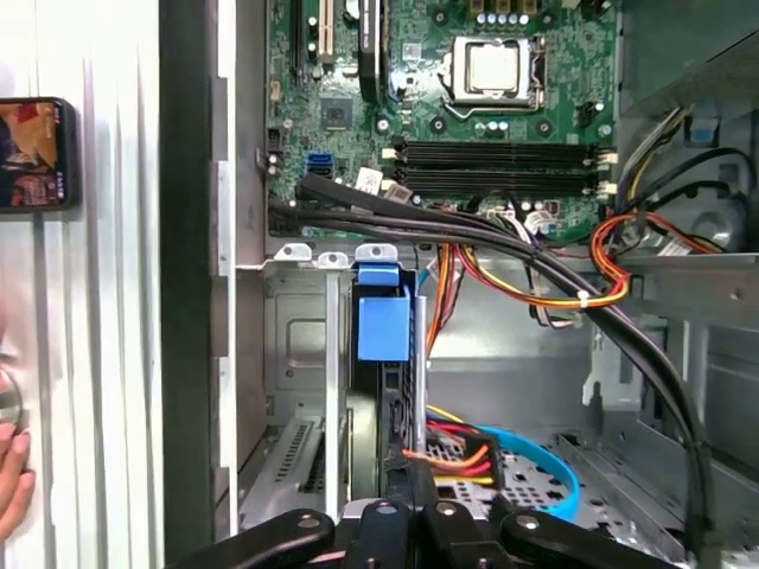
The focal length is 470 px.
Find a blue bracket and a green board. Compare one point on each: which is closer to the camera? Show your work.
Blue bracket: pixel (383, 317), depth ≈ 19.3 cm
Green board: pixel (581, 46), depth ≈ 32.7 cm
Compare the depths: 19.3 < 32.7
Closer to the camera: blue bracket
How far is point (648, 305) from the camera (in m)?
0.289
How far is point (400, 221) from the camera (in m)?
0.260
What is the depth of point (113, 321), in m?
0.349
